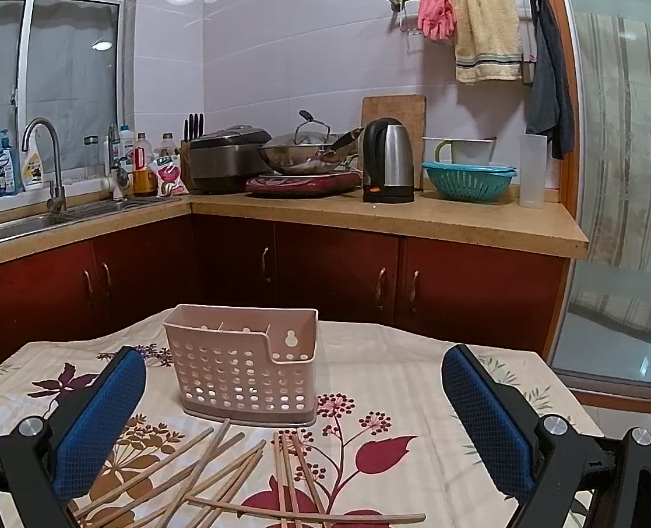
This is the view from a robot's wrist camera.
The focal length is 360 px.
Prompt: Which sits further from the lens, the spot at pixel (63, 85) or the spot at pixel (154, 401)?
Response: The spot at pixel (63, 85)

Prompt: From the camera, how far is the spot at pixel (525, 392)?
Response: 46.6 cm

Prompt: At what distance from the camera does the spot at pixel (465, 276) appear?
Response: 73.9 cm

Prompt: Camera-to-spot at pixel (246, 15) range?
Response: 144.8 cm

Prompt: Depth of the spot at pixel (291, 209) from the viewer?
Response: 92.1 cm

Prompt: At what distance from the camera does the spot at pixel (501, 309) appear?
Response: 71.6 cm

Prompt: What is the direct line distance between the spot at pixel (246, 15) and the spot at pixel (63, 85)?
Response: 96.7 cm

